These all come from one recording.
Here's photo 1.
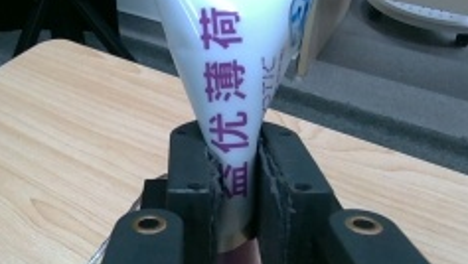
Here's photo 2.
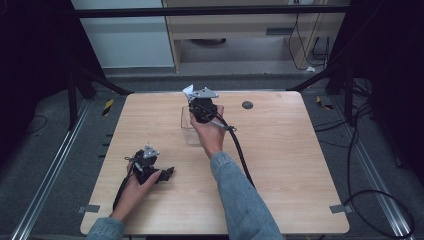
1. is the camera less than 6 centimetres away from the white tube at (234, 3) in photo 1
No
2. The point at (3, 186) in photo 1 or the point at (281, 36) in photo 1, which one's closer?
point at (281, 36) in photo 1
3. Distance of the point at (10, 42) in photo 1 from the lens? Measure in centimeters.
157.5
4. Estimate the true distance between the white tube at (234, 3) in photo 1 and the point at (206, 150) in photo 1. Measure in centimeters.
3.1
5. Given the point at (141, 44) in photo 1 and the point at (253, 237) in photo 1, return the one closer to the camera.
point at (253, 237) in photo 1
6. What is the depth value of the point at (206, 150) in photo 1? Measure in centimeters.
9.2
